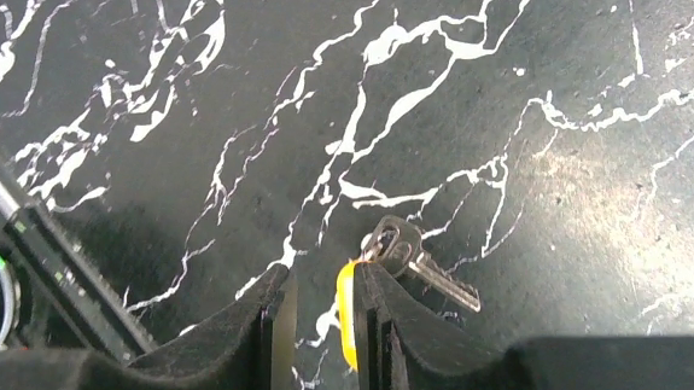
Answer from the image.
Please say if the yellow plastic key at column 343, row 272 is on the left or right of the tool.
right

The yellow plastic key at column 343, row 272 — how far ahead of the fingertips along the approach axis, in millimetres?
28

